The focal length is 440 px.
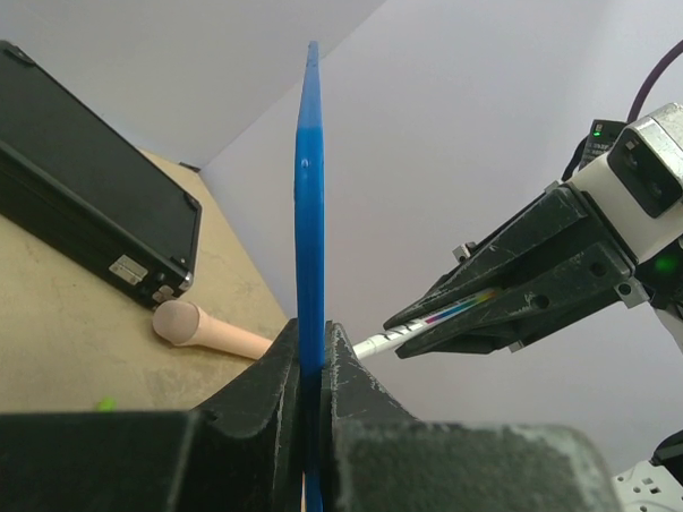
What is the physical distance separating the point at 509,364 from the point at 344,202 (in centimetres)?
40.8

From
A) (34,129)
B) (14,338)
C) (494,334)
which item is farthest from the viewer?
(34,129)

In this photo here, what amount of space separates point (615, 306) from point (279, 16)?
28.40 inches

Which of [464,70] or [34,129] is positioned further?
[464,70]

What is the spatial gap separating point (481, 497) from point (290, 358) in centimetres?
7.7

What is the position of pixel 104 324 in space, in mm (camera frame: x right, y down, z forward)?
(-232, 67, 428)

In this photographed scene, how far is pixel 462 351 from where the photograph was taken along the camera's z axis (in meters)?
0.272

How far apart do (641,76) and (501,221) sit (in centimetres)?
31.8

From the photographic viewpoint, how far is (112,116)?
708 mm

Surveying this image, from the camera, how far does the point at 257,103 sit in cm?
89.2

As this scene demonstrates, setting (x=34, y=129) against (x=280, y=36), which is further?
(x=280, y=36)

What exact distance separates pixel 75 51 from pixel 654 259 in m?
0.703

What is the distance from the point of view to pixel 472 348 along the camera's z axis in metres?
0.275

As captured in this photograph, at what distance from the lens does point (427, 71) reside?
0.825 m

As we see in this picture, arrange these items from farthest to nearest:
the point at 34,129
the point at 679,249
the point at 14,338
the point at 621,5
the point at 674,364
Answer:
the point at 621,5 > the point at 674,364 > the point at 34,129 > the point at 14,338 > the point at 679,249

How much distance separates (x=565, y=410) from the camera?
26.92 inches

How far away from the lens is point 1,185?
15.46 inches

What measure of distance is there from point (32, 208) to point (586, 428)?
781mm

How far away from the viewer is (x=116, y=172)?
0.507 metres

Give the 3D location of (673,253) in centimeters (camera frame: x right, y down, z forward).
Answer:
(22.6, -0.2, 29.8)

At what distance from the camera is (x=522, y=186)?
74.6cm

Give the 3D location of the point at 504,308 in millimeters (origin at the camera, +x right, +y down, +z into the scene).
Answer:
(88, 28, 238)
